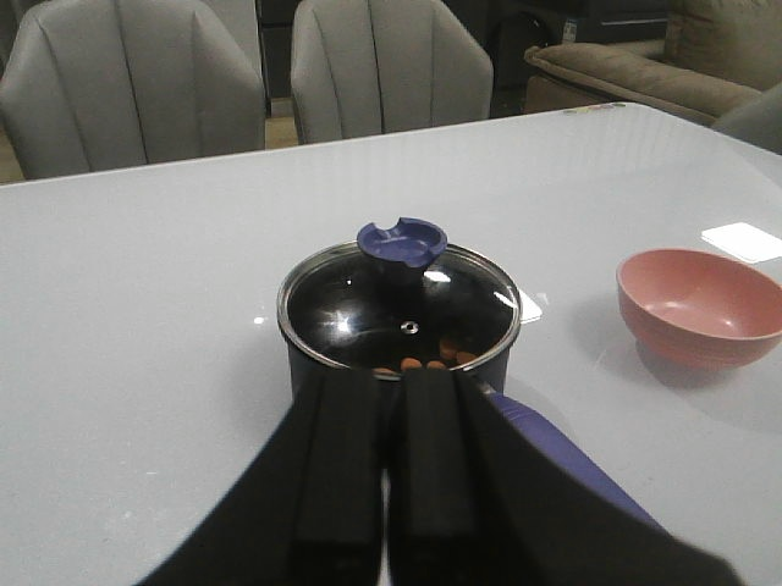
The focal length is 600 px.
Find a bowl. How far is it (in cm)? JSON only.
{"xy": [704, 310], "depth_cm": 53.1}
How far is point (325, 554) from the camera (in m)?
0.07
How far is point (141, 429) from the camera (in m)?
0.43
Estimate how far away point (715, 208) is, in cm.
75.6
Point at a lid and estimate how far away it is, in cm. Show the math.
Position in the image: (455, 316)
Endpoints: (277, 310), (521, 310)
Size in pixels = 521 − 277 = 244 px
Physical size ≈ 16.7 cm
Depth = focal length × physical size / size in pixels = 600 × 16.7 / 244 = 41.1 cm
